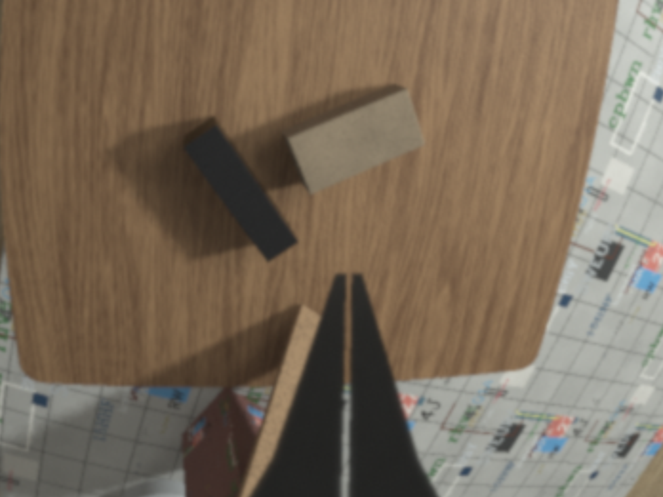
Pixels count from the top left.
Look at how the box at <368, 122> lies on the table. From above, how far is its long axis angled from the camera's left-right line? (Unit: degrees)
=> 20 degrees.
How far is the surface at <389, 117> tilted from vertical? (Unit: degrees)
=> 90 degrees.
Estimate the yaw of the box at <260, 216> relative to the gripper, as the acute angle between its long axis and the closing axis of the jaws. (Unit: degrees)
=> 59 degrees.
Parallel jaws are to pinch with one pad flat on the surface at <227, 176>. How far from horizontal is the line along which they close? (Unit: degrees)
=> 90 degrees.
